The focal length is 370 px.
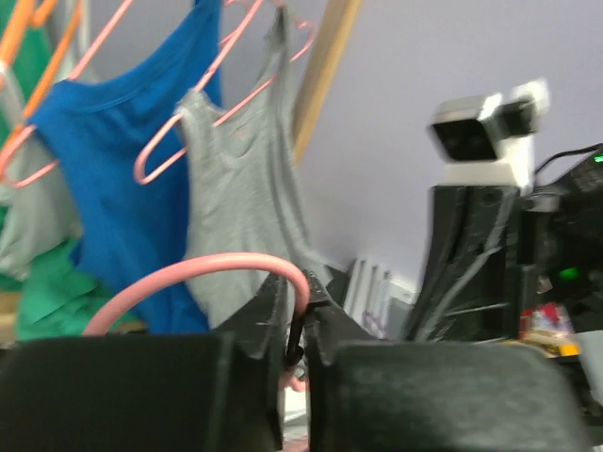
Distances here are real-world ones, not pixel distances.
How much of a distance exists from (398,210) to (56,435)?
726 millimetres

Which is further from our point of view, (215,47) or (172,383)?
(215,47)

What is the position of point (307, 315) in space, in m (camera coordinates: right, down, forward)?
(0.001, 0.025, 0.105)

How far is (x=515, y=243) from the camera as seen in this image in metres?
0.23

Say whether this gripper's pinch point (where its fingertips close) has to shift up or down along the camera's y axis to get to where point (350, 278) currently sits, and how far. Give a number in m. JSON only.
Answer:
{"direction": "down", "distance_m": 0.086}

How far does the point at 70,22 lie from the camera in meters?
0.42

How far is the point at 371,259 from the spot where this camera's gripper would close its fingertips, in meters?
0.70

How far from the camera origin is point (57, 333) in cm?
48.9

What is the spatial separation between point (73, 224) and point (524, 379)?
0.51 m

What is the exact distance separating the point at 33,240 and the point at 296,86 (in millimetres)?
363

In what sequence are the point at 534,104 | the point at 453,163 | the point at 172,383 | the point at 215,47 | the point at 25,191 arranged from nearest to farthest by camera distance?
the point at 172,383 → the point at 534,104 → the point at 453,163 → the point at 25,191 → the point at 215,47

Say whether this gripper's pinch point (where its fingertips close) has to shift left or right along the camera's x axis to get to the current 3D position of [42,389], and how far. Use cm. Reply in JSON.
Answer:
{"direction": "left", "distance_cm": 2.0}

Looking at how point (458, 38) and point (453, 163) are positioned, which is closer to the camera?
point (453, 163)

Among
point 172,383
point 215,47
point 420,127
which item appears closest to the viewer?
point 172,383

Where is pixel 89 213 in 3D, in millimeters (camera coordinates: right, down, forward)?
(-203, -15, 347)

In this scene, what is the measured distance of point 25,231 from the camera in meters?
0.40

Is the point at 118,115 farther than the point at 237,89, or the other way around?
the point at 237,89

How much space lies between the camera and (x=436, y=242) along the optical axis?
9.74 inches

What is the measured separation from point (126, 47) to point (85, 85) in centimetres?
45.1

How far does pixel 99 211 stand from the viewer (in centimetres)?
35.6

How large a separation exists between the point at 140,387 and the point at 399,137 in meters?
0.64

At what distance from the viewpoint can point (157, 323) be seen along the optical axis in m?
0.51

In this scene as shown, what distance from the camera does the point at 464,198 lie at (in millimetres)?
249

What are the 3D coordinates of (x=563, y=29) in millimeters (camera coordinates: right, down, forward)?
(339, -259, 472)

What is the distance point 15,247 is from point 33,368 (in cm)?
58.1

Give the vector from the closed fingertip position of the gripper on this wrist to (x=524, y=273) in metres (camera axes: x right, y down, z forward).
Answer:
(0.142, 0.009, 0.081)

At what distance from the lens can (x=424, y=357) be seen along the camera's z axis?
3.7 centimetres
